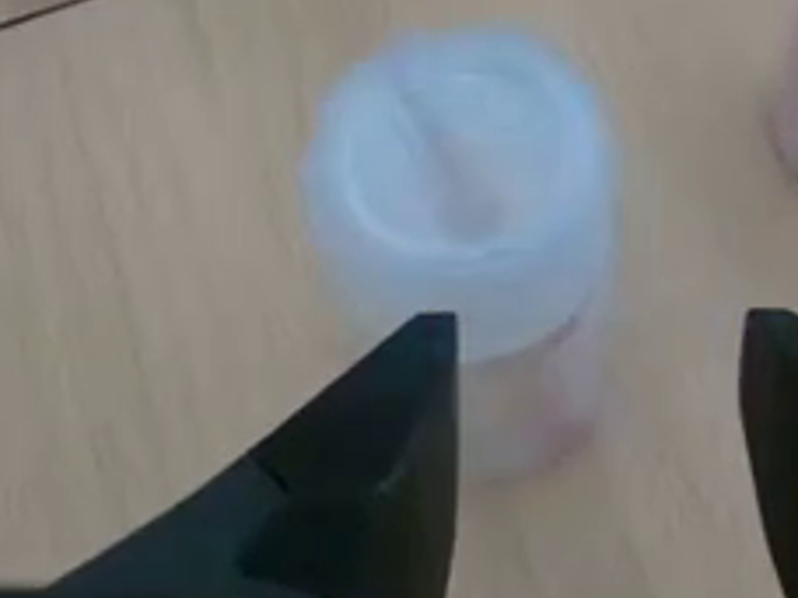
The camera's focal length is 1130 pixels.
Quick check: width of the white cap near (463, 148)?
roughly 3.2 cm
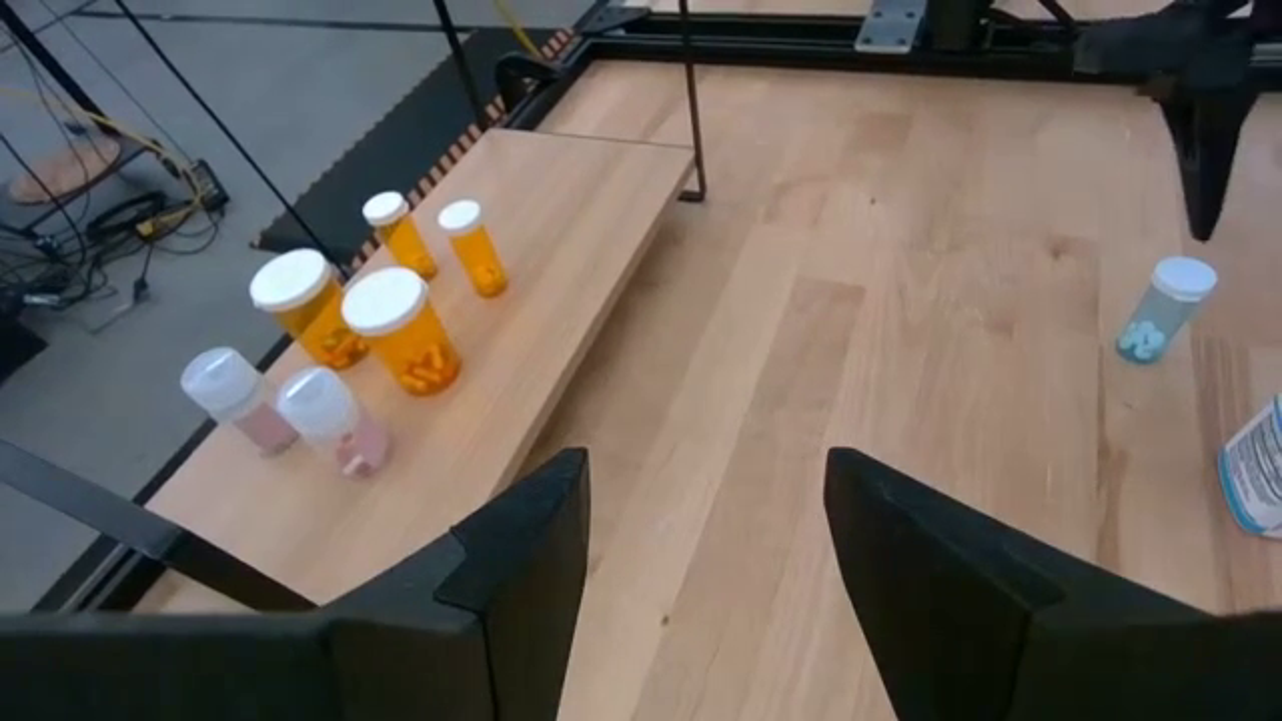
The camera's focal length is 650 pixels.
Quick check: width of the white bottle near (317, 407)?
roughly 3.0 cm
